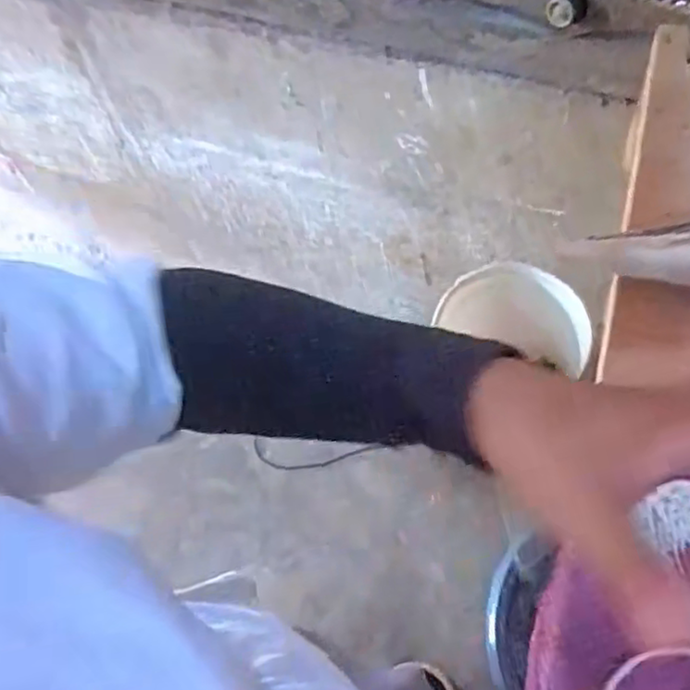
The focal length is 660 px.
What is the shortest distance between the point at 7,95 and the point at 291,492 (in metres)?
0.886

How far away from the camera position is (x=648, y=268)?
0.390 metres

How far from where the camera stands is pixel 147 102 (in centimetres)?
111.5

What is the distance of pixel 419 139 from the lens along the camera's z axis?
914 mm

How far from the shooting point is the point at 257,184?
119.1 cm

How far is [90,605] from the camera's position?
0.833ft

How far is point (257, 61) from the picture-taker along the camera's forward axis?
0.942 meters

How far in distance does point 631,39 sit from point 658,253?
426 millimetres

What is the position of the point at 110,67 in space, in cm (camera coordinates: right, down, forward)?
(-35.6, -44.3, 110.0)

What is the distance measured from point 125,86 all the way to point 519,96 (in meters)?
0.668

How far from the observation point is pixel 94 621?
252 mm

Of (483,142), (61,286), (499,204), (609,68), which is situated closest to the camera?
(61,286)

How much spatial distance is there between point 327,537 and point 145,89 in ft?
2.758

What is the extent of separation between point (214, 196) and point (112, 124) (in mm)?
201

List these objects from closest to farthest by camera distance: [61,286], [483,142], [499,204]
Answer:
[61,286], [483,142], [499,204]

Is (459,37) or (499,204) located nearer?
(459,37)

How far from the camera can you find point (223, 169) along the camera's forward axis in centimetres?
119.5

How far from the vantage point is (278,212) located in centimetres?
122.9

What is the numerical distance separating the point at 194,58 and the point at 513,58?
49.6cm

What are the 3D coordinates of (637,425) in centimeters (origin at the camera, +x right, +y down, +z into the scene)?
(9.9, 2.7, 20.9)

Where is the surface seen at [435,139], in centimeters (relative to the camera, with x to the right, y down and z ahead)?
(13.1, -28.9, 89.6)

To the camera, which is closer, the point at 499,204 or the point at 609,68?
the point at 609,68

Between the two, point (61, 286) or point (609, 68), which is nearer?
point (61, 286)
